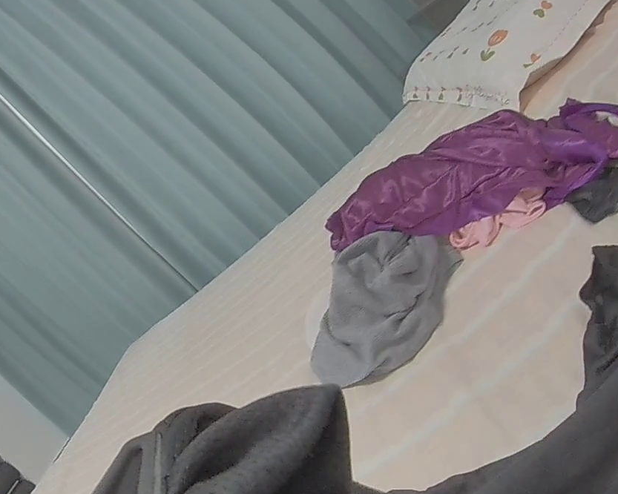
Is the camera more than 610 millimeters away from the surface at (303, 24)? yep
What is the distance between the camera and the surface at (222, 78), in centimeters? 151.3 centimeters
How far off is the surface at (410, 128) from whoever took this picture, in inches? 43.1 inches
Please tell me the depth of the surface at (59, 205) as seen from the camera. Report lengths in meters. 1.631 meters
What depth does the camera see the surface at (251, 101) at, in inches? 61.3 inches
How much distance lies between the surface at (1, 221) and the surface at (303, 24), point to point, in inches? 72.2 inches
